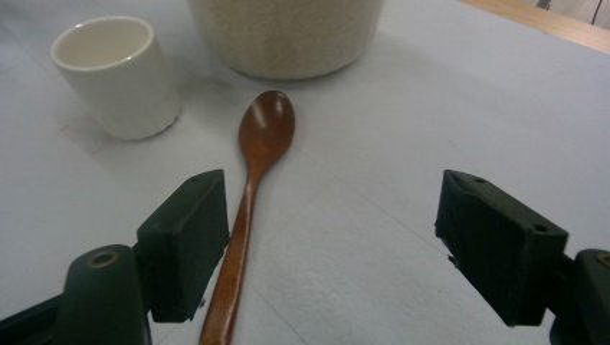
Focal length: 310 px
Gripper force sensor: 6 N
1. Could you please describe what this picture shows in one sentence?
A brown wooden spoon lies on a white surface between two dark gripper fingers, with a small white cup and a larger beige container behind it.
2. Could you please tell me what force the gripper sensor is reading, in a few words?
6 N
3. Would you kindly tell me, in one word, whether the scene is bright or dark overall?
Bright
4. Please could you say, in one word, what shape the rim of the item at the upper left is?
Round
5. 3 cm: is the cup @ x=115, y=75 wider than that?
yes
